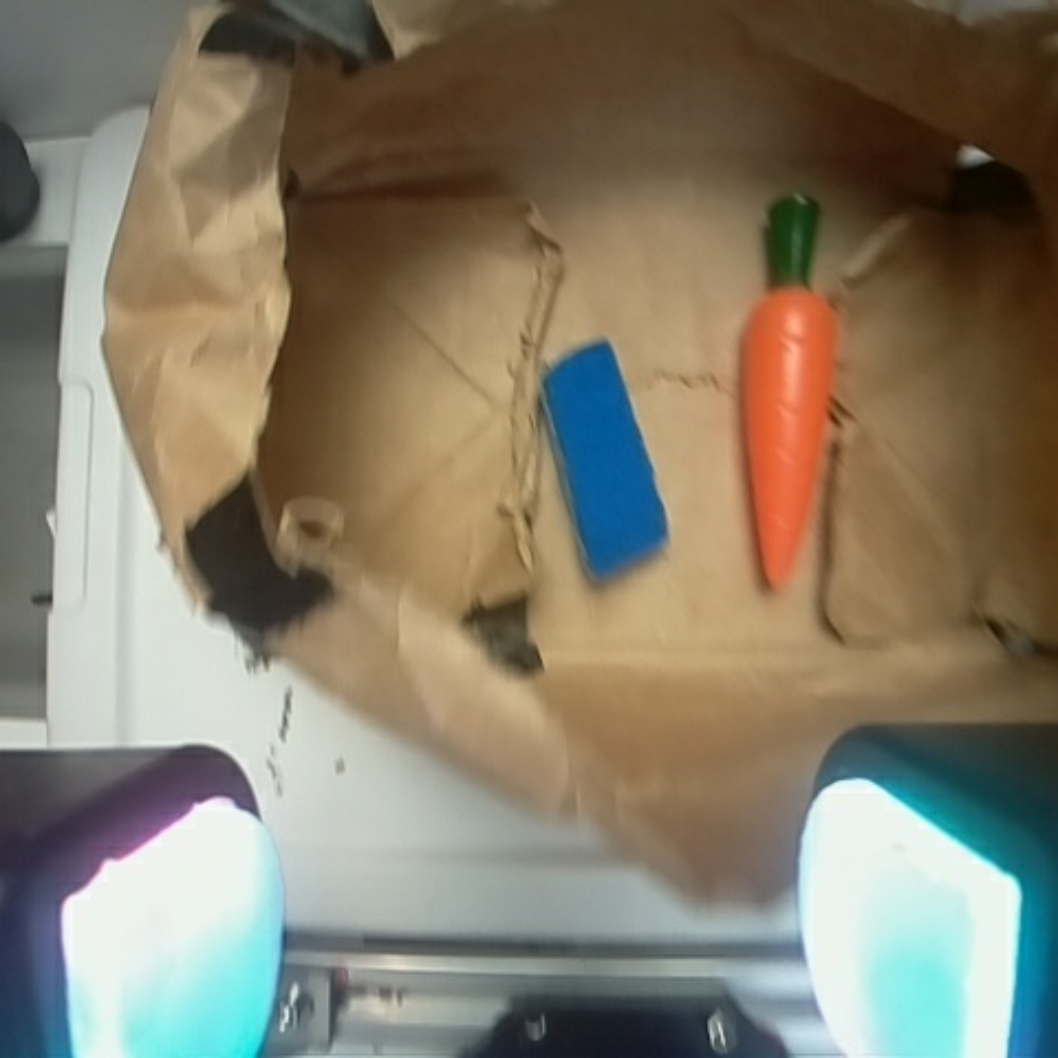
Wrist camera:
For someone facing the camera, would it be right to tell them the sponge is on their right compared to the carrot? yes
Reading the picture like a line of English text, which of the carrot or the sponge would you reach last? the carrot
